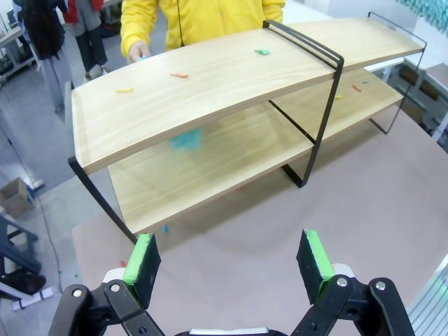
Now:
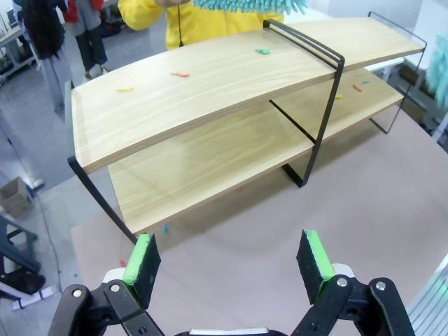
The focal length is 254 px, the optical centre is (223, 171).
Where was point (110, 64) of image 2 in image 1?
[110, 64]
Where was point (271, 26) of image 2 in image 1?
[270, 26]
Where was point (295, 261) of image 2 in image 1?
[295, 261]
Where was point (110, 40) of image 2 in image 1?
[110, 41]
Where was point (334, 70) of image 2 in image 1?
[334, 70]
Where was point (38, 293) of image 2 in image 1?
[38, 294]
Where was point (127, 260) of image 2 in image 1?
[127, 260]
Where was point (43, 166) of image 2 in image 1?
[43, 166]
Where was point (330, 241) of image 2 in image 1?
[330, 241]
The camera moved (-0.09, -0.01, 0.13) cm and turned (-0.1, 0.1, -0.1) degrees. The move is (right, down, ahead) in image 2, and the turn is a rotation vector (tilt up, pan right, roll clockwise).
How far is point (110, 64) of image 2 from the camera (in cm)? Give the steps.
Same point in image 1: (110, 64)
Lens distortion: too large to triangulate
Depth by eye ≈ 290.0 cm
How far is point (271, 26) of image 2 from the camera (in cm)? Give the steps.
Same point in image 1: (270, 26)
Lens distortion: too large to triangulate
Depth by eye ≈ 45.7 cm
